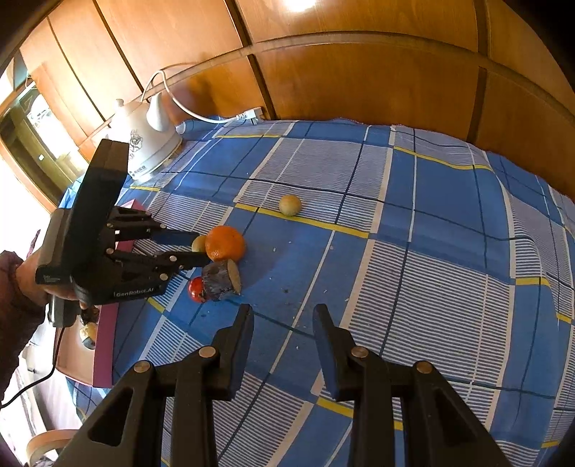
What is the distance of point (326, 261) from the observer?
204 mm

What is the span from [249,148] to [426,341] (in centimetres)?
35.7

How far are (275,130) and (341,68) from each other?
16.3 cm

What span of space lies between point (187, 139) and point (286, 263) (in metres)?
0.425

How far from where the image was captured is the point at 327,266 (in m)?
0.202

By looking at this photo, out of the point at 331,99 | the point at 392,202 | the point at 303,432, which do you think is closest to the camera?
the point at 303,432

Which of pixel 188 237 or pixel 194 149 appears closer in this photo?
pixel 188 237

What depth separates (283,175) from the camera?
0.280 metres

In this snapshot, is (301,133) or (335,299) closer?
(335,299)

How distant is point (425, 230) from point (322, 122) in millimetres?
253

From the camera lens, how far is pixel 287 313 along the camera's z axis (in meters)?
0.188

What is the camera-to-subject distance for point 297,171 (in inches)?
10.90

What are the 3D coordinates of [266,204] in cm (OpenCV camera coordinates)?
(-1.9, -5.6, 26.1)

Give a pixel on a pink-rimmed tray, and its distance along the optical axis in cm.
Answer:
(104, 338), 19.0 cm

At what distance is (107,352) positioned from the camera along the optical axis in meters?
0.186

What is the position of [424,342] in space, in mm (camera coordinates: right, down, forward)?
(116, 74, 143)

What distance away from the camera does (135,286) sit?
0.470 ft

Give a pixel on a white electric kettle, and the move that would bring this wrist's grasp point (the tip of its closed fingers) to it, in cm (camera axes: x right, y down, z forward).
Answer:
(147, 144), offset (-26.9, -24.9, 21.1)

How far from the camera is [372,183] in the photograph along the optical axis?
0.237 m
